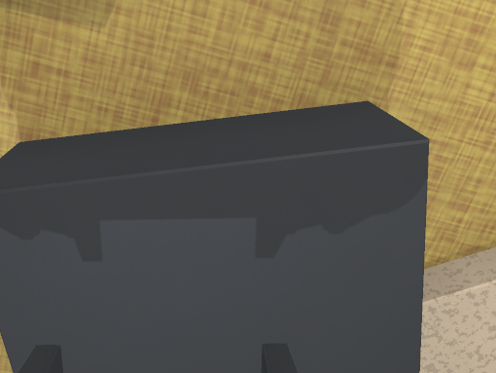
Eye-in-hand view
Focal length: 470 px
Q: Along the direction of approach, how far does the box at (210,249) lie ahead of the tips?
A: 4.1cm
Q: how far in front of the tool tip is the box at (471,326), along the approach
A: 8.0cm
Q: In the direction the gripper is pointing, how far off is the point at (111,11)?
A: 8.9cm
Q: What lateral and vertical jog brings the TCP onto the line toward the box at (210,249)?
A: Right by 1.1cm, up by 1.0cm
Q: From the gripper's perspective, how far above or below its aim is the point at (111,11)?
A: Up by 8.2cm
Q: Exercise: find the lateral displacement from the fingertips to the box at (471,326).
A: Right by 12.1cm
